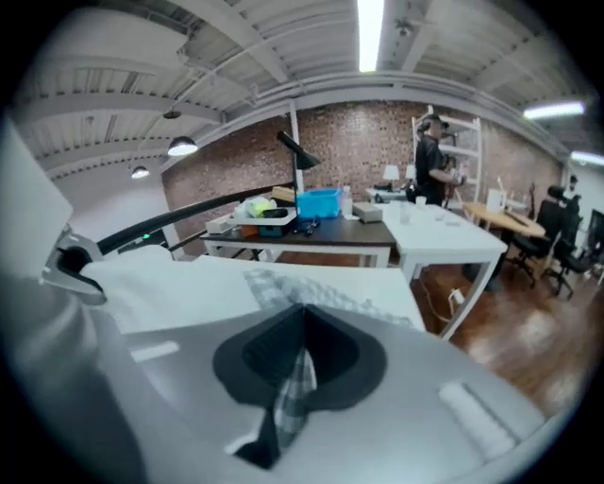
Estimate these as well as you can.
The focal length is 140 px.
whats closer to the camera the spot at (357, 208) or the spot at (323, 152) The spot at (357, 208) is nearer.
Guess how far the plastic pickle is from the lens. I can't spot any plastic pickle.
